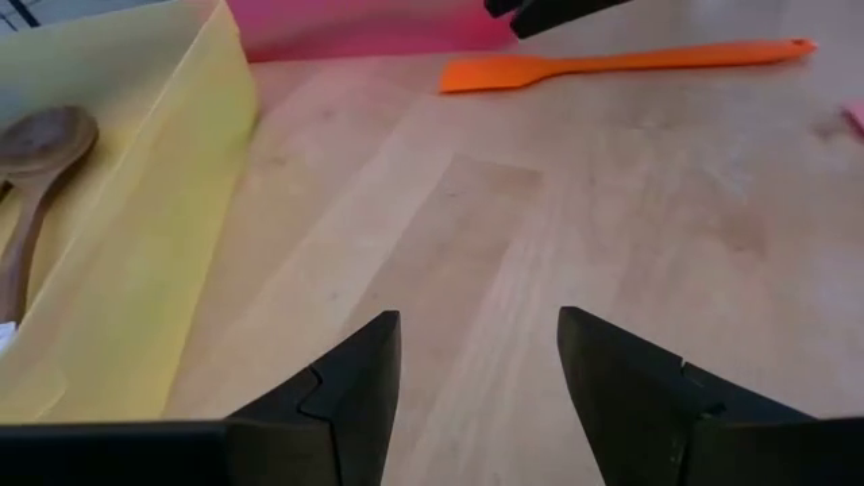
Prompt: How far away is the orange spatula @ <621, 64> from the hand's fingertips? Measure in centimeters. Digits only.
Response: 22.1

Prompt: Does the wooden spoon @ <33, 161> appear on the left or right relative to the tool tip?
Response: left

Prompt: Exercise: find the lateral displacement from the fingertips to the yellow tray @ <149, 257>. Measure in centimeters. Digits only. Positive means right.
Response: -12.0

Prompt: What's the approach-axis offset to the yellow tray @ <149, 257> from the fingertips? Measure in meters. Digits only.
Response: 0.058

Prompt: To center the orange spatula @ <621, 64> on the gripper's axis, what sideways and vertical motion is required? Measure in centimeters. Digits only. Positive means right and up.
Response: (10.0, 7.0)

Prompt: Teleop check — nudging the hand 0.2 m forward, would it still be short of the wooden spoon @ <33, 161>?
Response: Nope.

